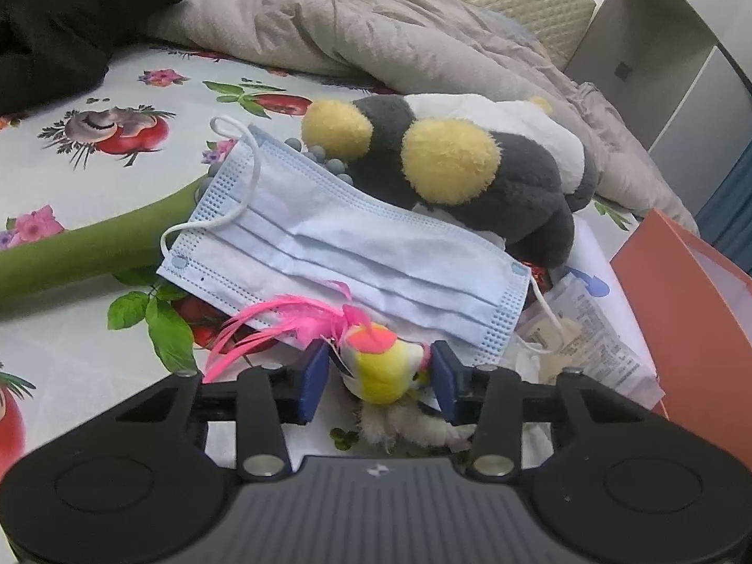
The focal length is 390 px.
**Which way does the grey-and-white penguin plush slide in the picture if it's pulled away from the pale blue face mask, right or left?**
right

**If you extend the line from the pale blue face mask through the grey-and-white penguin plush beyond the grey-and-white penguin plush, does it keep heading left or right horizontally?**
right

